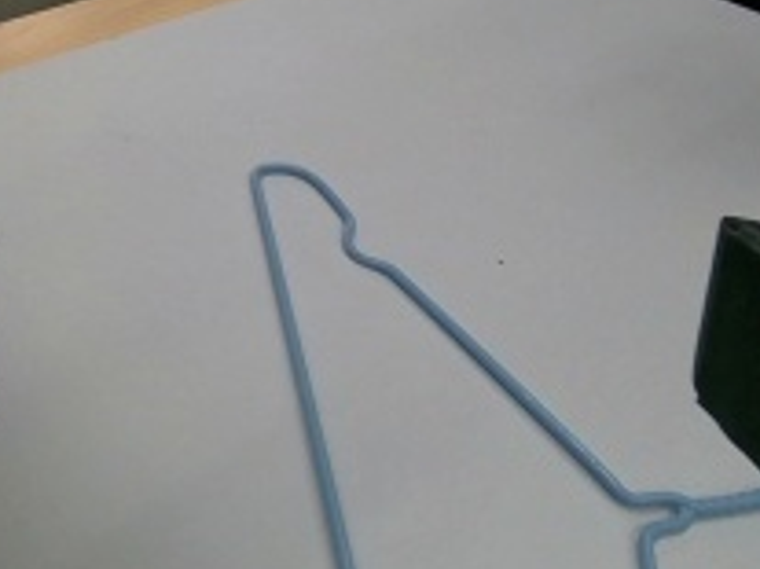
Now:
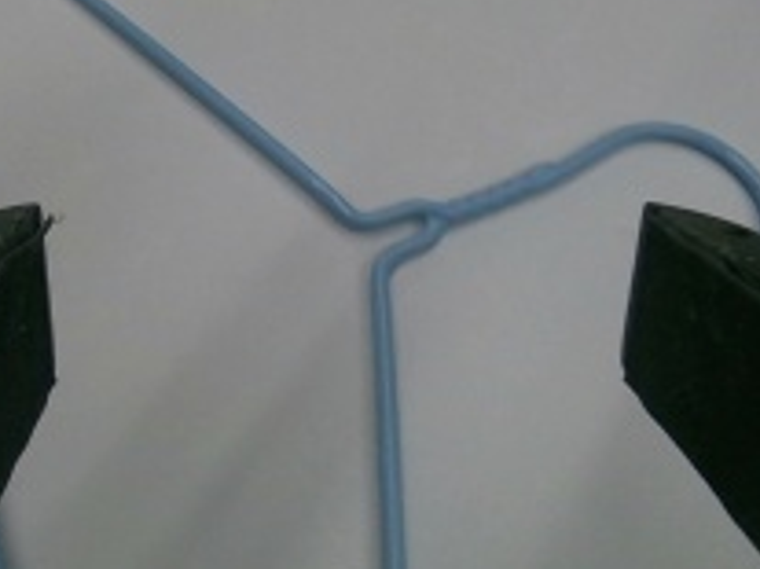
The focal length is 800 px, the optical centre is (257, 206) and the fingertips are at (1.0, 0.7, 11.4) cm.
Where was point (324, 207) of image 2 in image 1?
[601, 483]
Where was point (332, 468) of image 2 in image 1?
out of view
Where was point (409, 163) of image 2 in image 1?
[665, 462]
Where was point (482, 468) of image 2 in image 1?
out of view
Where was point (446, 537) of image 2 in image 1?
out of view
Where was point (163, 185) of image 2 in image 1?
[481, 449]
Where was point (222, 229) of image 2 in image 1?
[525, 486]
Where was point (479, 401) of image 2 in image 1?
out of view
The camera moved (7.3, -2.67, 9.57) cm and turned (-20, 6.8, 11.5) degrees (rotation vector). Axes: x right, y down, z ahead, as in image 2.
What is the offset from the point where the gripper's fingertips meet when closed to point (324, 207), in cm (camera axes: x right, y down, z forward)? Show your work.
Same point in image 1: (601, 483)
Lens distortion: small
With the camera's turn undone = (601, 483) rotated by (20, -6.8, -11.5) degrees = (499, 132)
Shift in x = 499 - 324 = 175 px
Pixels from centre = 499 - 257 = 242 px
Depth = (focal length * move right - pixels from centre * move ahead) / shift = (800 * 7.3 - 242 * 9.57) / 175 = (5840 - 2315.94) / 175 = 3524.06 / 175 = 20.1 cm
Right of the camera = (x - centre x) * depth / focal length = (324 - 257) * 20.1 / 800 = 1.7 cm
Down from the camera = (y - centre y) * depth / focal length = (207 - 206) * 20.1 / 800 = 0.0 cm
Offset = (right, down, depth) - fingertips = (1.7, 0.0, 20.1) - (1.0, 0.7, 11.4) = (0.7, -0.7, 8.7) cm
Between the fingers? no
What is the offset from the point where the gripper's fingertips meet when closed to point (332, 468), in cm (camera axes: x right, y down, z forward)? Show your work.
Same point in image 1: out of view, so can't triangulate
Depth: about 16.8 cm
Right of the camera = (x - centre x) * depth / focal length = (332 - 257) * 16.8 / 800 = 1.6 cm
Down from the camera = (y - centre y) * depth / focal length = (468 - 206) * 16.8 / 800 = 5.5 cm
Offset = (right, down, depth) - fingertips = (1.6, 5.5, 16.8) - (1.0, 0.7, 11.4) = (0.6, 4.8, 5.4) cm
Between the fingers? no
